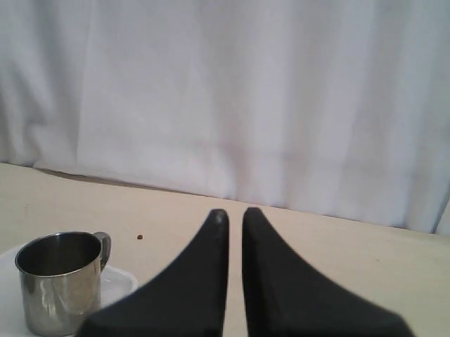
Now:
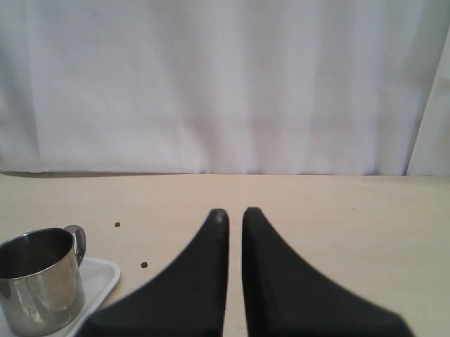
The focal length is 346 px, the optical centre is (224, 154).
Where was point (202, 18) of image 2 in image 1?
[250, 52]
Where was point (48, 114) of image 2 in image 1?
[92, 121]
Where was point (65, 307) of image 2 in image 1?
[81, 312]
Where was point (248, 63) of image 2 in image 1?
[288, 99]
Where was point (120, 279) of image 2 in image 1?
hidden
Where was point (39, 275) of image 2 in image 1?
[64, 277]
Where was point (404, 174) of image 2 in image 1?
[433, 232]
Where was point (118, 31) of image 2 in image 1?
[170, 54]
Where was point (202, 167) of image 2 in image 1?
[227, 193]
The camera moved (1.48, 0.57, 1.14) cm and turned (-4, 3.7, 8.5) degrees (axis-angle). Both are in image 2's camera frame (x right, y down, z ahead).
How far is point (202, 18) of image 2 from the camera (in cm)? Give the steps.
In image 1: (250, 52)
Lens distortion: small
Corrected for the turn = (250, 52) rotated by (4, -3.7, -8.5) degrees = (211, 24)
Shift in x = 211 - 202 = 9 px, too small to triangulate
Estimated depth ≈ 63.5 cm
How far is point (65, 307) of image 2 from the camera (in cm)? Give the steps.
In image 1: (81, 312)
Lens distortion: small
Corrected for the turn = (81, 312) rotated by (4, -3.7, -8.5) degrees = (83, 308)
Shift in x = 83 - 65 = 18 px
Pixels from centre = 83 - 224 = -141 px
Depth = (focal length × move right - pixels from centre × move ahead) / shift = (346 × 1.48 - (-141) × 1.14) / 18 = (512.08 - (-160.74)) / 18 = 672.82 / 18 = 37.4 cm
